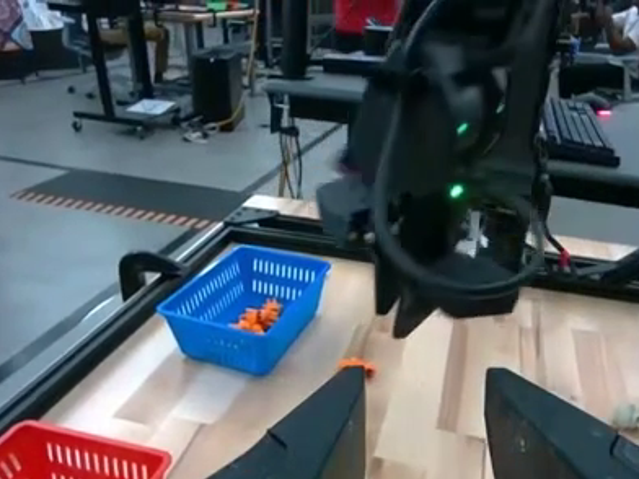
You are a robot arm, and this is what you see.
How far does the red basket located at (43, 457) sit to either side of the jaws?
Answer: Just about 23.6 cm to the left.
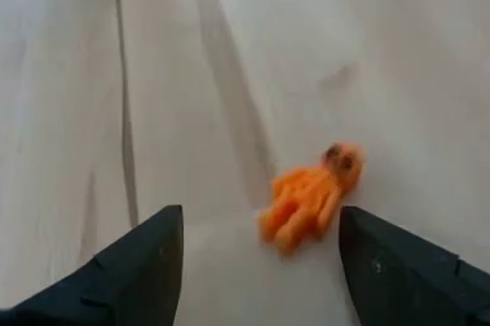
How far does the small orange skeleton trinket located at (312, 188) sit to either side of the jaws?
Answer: Just about 1.3 cm to the right.
